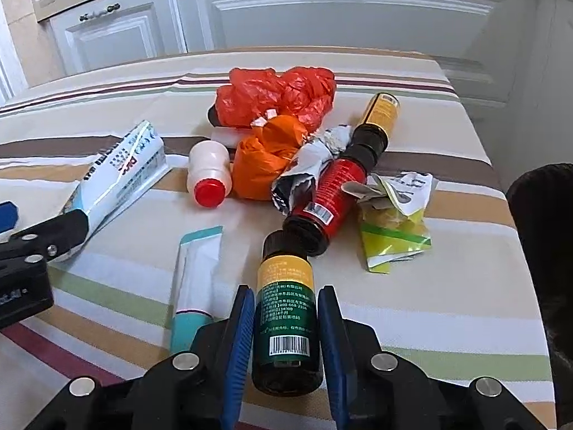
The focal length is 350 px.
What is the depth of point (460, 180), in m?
0.192
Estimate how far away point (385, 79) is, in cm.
31.6
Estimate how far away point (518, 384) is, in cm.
10.1
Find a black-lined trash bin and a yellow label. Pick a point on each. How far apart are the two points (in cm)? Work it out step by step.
Black-lined trash bin: at (572, 253), depth: about 33.0 cm
Yellow label: at (278, 269), depth: about 12.7 cm
Gap across the image: about 37.3 cm
Depth gap = 33.0 - 12.7 = 20.3 cm
Total distance = sqrt(gap across the image^2 + depth gap^2) = sqrt(37.3^2 + 20.3^2) = 42.5 cm
